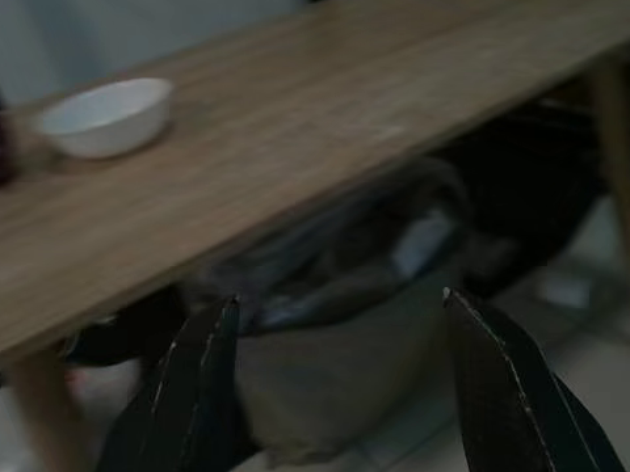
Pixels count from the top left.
How far away from the viewer does the spot at (176, 379) sit?
Answer:
3.0 in
How far is the spot at (206, 240) from me, looking through this camera?
Answer:
17.2 in
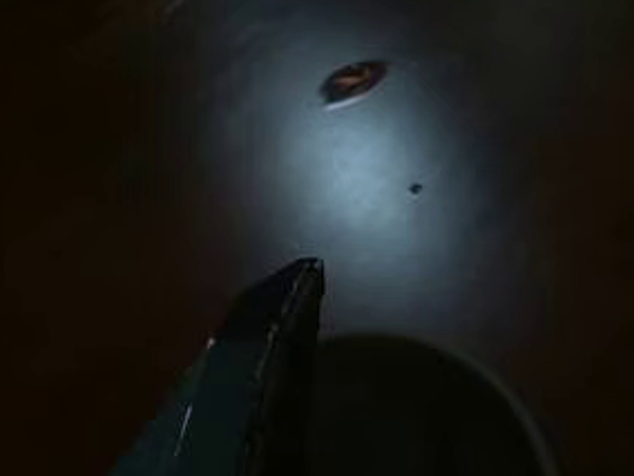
How far away from the viewer does the spot at (141, 137) sit?
Answer:
16.7 in
How far is the spot at (420, 99) from me, looking through this camera?
Answer:
14.3 in
